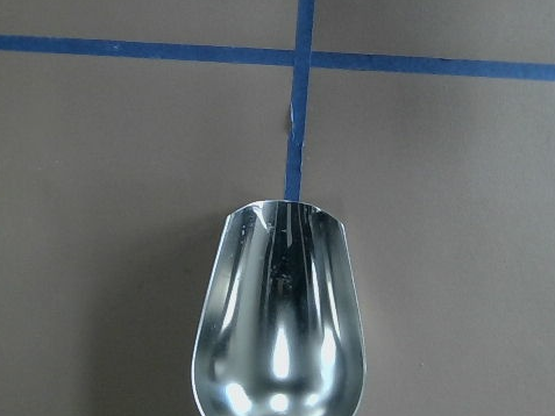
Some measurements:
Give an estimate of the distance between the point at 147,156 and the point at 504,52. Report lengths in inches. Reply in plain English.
Close to 9.2 in.
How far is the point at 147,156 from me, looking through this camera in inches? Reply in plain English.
Estimated at 13.6 in.
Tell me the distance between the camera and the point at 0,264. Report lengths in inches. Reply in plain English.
It's roughly 13.6 in from the lens.
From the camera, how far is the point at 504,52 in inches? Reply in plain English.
13.4 in from the camera.
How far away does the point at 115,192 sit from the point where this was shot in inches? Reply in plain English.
Roughly 13.6 in from the viewpoint.
